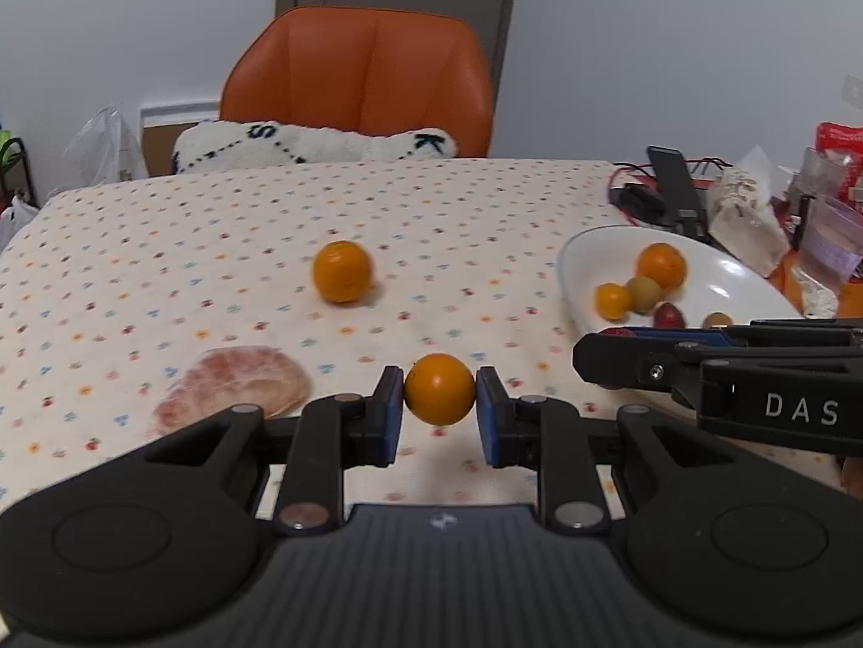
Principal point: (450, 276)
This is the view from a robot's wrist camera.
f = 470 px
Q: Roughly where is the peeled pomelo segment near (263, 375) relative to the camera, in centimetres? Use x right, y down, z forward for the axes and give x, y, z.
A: (-8.9, 5.4, 21.5)
